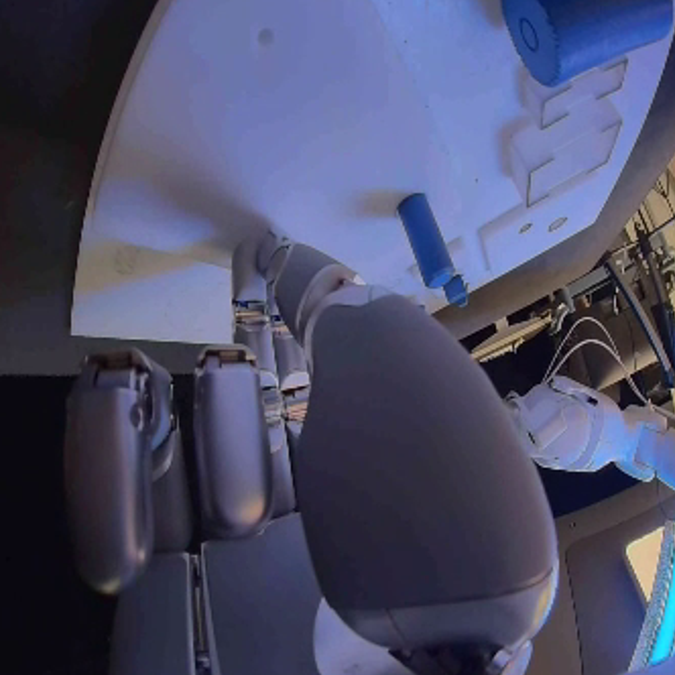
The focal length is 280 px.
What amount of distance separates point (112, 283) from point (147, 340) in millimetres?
84

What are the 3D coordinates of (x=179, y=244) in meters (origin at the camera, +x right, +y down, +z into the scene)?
(-0.077, -0.037, 0.118)

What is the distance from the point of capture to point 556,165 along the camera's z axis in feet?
0.382

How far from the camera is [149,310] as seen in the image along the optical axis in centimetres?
16.8

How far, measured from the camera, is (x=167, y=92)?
0.063 meters

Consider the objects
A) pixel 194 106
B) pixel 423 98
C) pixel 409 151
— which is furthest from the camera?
pixel 409 151

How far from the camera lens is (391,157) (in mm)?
119

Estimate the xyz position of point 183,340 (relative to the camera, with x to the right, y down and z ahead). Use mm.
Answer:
(-134, 2, 218)

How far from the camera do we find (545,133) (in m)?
0.103

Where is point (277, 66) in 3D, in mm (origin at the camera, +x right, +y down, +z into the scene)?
(-19, -70, 71)

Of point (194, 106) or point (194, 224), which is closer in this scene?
point (194, 106)

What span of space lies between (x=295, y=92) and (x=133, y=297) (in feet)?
0.482

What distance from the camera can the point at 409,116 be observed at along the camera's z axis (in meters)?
0.101

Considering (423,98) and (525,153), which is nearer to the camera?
(423,98)

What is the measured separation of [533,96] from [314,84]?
105mm

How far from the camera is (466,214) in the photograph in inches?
6.97

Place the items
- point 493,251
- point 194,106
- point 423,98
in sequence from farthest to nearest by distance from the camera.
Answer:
1. point 493,251
2. point 423,98
3. point 194,106

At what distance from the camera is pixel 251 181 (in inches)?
4.23

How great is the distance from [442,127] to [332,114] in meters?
0.054

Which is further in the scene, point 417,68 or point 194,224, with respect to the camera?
point 194,224

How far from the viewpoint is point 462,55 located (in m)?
0.078

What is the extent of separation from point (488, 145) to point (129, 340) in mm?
273

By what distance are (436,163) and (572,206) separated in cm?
19.3
